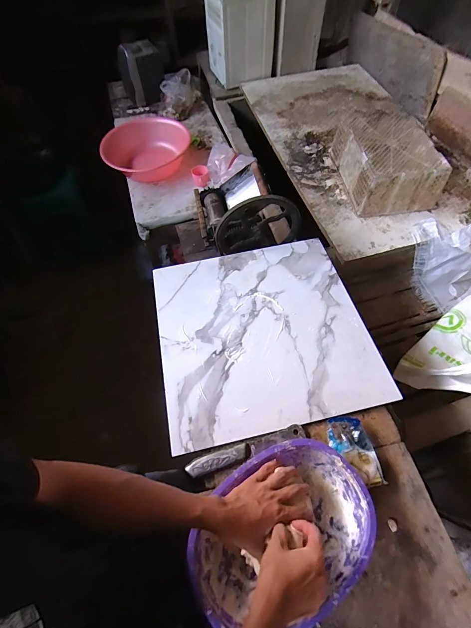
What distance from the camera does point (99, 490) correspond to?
0.36m

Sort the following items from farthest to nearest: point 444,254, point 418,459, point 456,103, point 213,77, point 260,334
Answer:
1. point 213,77
2. point 456,103
3. point 444,254
4. point 418,459
5. point 260,334

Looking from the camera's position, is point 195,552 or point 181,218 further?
point 181,218

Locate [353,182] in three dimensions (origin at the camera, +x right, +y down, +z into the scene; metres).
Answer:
(0.515, -0.572, 1.306)

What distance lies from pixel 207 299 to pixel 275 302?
180mm

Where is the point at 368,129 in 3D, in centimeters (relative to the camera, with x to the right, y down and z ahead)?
(60.1, -83.0, 134.8)

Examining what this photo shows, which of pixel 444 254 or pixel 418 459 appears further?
pixel 444 254

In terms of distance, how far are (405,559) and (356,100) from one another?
214.5 centimetres

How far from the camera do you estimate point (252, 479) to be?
0.52 metres

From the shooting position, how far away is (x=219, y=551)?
1.700ft

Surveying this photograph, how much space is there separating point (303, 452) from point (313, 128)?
167.6cm

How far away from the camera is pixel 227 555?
1.702 feet

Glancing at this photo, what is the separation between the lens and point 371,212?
1259 mm

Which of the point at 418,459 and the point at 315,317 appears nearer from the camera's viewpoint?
the point at 315,317

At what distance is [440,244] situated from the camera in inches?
45.60

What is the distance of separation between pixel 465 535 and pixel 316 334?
0.81 meters

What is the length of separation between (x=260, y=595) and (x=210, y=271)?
68.0 centimetres

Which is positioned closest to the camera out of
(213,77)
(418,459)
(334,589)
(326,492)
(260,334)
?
(334,589)

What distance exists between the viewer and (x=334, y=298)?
789 mm

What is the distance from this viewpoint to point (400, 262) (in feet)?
4.39

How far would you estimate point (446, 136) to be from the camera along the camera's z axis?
151.1cm

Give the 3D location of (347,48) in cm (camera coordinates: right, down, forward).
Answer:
(80.1, -190.4, 214.9)

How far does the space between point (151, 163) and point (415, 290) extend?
5.012 ft
